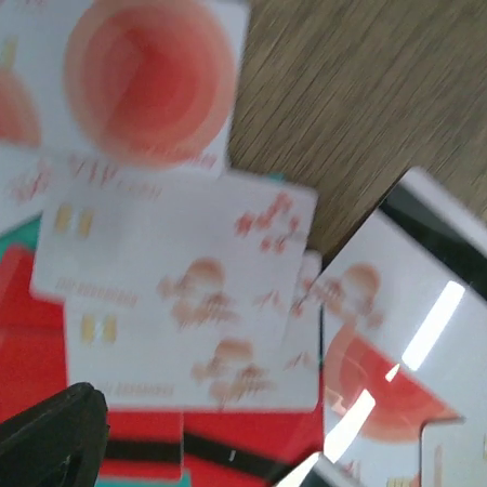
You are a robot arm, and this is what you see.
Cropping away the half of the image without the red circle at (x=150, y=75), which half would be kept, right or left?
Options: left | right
left

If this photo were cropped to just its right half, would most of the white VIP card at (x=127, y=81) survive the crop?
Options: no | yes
no

